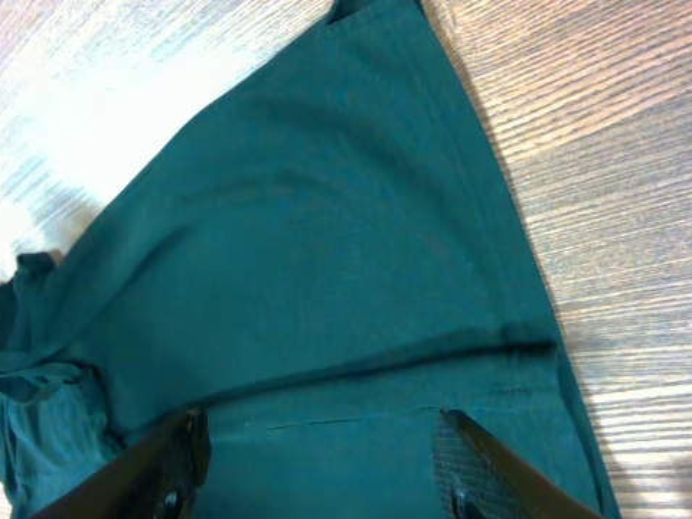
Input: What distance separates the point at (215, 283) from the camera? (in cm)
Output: 32.7 centimetres
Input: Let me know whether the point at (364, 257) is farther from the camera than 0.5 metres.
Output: no
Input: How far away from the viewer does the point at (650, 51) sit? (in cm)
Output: 19.8 centimetres
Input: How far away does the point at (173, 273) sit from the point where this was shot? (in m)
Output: 0.344 metres
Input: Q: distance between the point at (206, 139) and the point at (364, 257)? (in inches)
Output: 5.3 inches
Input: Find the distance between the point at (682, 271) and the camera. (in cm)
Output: 20.8 centimetres
